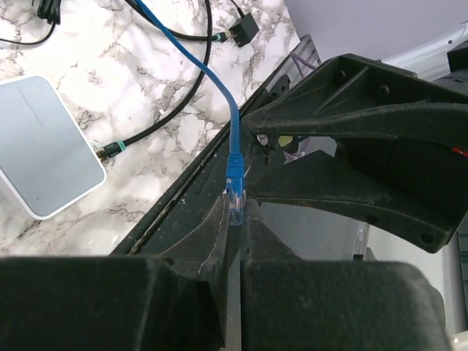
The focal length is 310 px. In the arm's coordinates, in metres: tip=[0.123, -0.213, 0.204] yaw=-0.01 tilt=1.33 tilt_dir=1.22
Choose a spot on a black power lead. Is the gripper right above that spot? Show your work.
Black power lead: at (49, 8)
Spot straight below the gripper: (63, 227)
Gap right in the image ≈ -0.051 m
Gap up in the image ≈ 0.176 m
Image right, in the arm's axes = (cos(yaw), sin(yaw)) = (cos(-0.01), sin(-0.01)) = (1.000, -0.010)
Image up, in the arm's axes = (-sin(yaw), cos(yaw)) = (0.010, 1.000)
Move = gap right × image right + gap up × image up = -0.051 × (1.000, -0.010) + 0.176 × (0.010, 1.000) = (-0.049, 0.177) m
Target = tip + move = (0.123, -0.213) + (-0.049, 0.177) = (0.074, -0.036) m
Length of the move = √((-0.049)² + 0.177²) = 0.184 m
Lined up (within 0.02 m)? 0.184 ≥ 0.02, so no
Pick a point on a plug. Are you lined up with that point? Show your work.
Plug: at (244, 30)
Spot straight below the gripper: (63, 227)
Gap right in the image ≈ 0.209 m
Gap up in the image ≈ 0.327 m
Image right, in the arm's axes = (cos(yaw), sin(yaw)) = (cos(-0.01), sin(-0.01)) = (1.000, -0.010)
Image up, in the arm's axes = (-sin(yaw), cos(yaw)) = (0.010, 1.000)
Move = gap right × image right + gap up × image up = 0.209 × (1.000, -0.010) + 0.327 × (0.010, 1.000) = (0.212, 0.325) m
Target = tip + move = (0.123, -0.213) + (0.212, 0.325) = (0.335, 0.112) m
Length of the move = √(0.212² + 0.325²) = 0.388 m
Lined up (within 0.02 m)? 0.388 ≥ 0.02, so no
